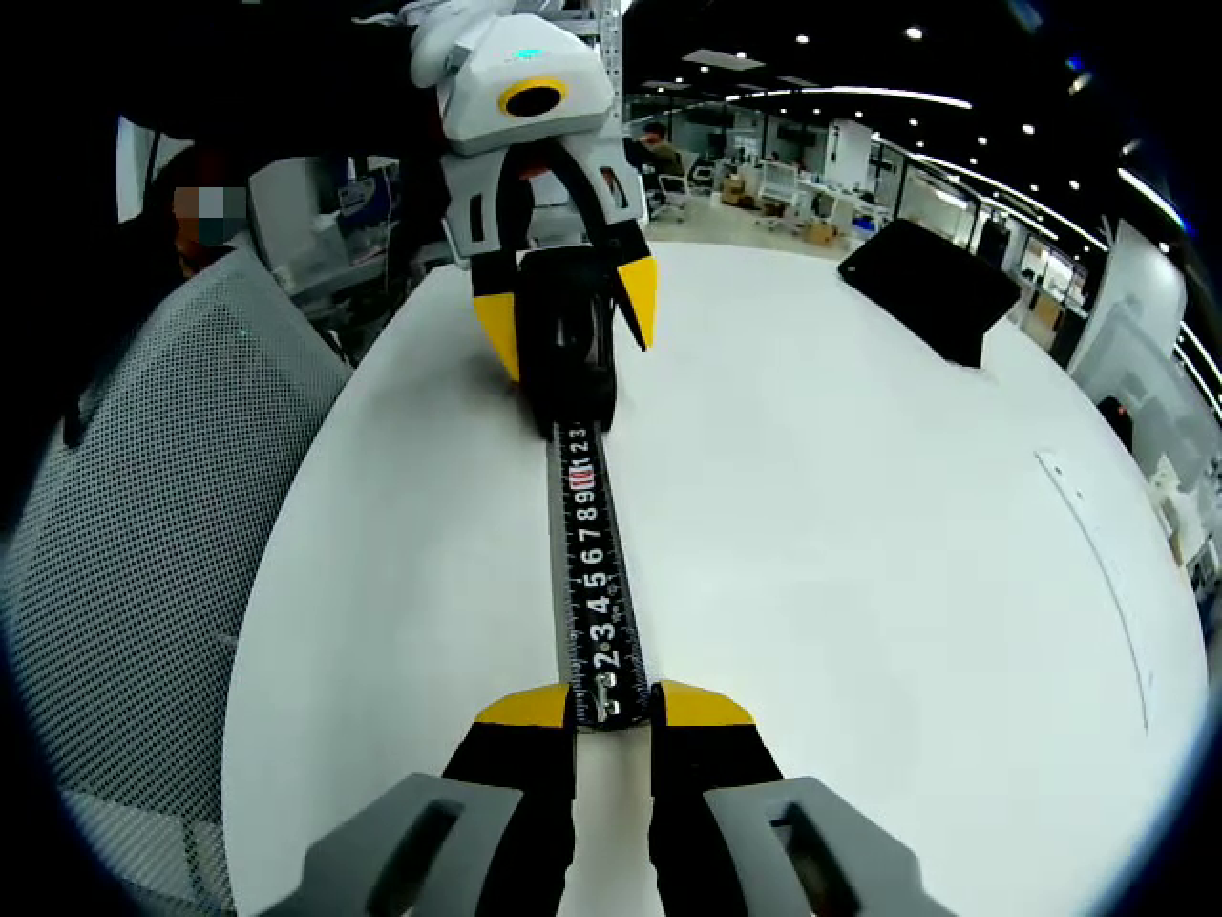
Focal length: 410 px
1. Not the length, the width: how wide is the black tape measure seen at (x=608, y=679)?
2.3cm
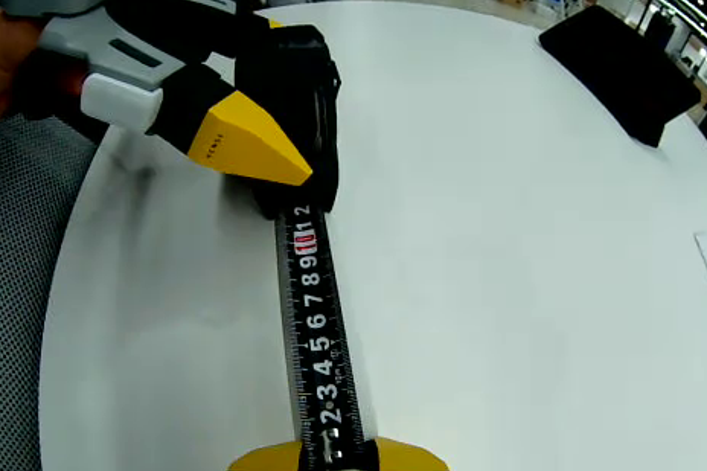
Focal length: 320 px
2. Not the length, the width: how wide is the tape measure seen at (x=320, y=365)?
2.3cm
